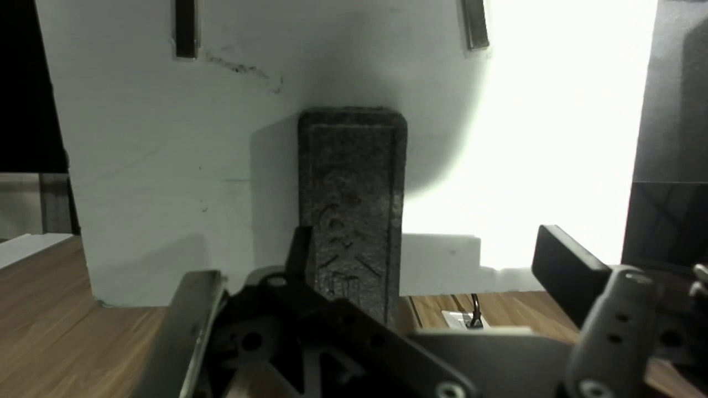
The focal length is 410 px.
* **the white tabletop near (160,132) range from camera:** 209 millimeters.
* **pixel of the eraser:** (353,166)
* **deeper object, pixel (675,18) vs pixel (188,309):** Pixel (675,18).
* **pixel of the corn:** Not found.
